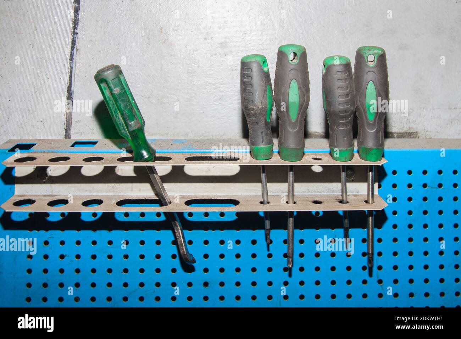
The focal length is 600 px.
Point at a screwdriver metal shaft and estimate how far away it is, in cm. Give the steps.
Position in the image: (291, 214)
Endpoints: (290, 267), (291, 164)
Size in the image = sqrt((291 - 290)**2 + (267 - 164)**2) = 103 px
Real size ~ 10.0 cm
Distance from the camera = focal length * real size / size in the image = 600 * 10.0 / 103 = 58.3 cm
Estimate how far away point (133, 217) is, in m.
0.61
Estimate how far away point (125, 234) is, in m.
0.61
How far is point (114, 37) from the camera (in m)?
0.62
